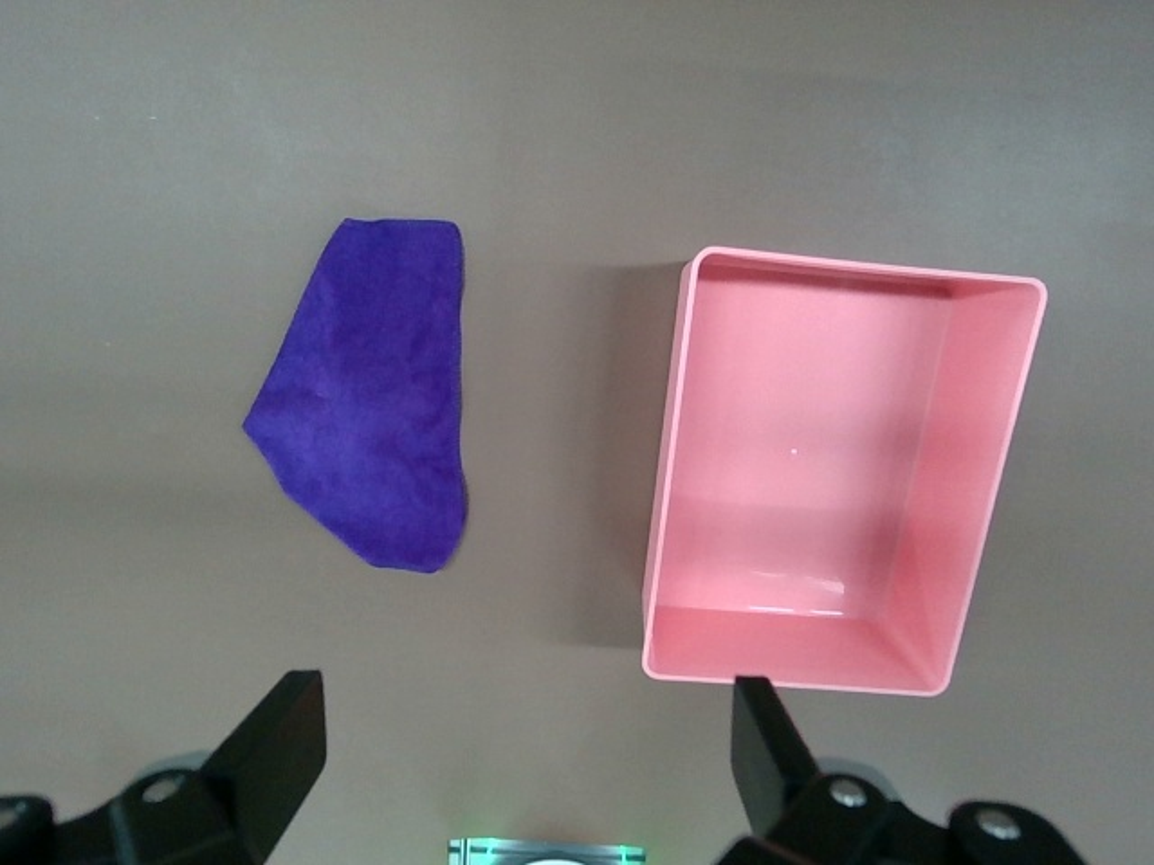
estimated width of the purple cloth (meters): 0.168
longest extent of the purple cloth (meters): 0.276
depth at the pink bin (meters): 0.575
